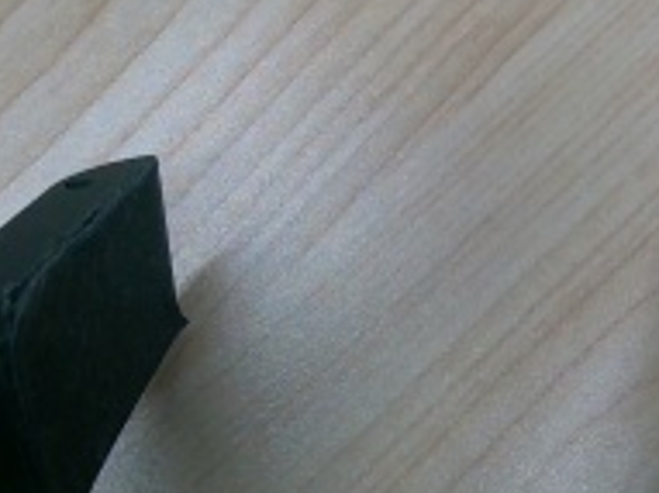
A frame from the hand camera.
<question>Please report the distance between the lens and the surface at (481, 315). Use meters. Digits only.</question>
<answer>0.104</answer>
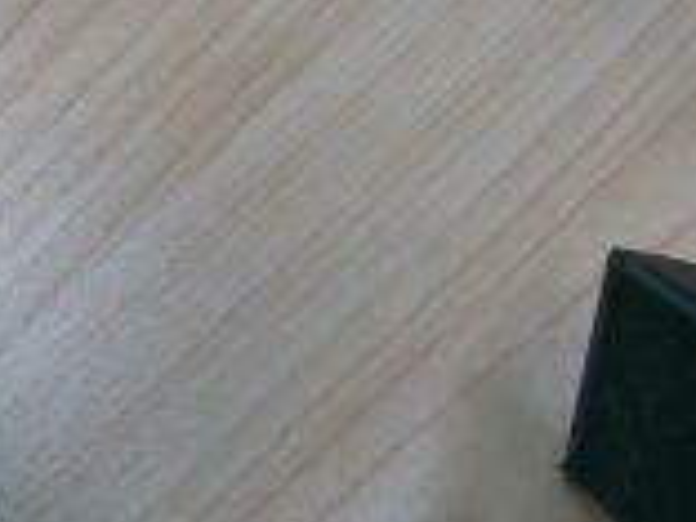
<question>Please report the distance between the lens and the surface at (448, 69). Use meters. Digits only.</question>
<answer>0.136</answer>
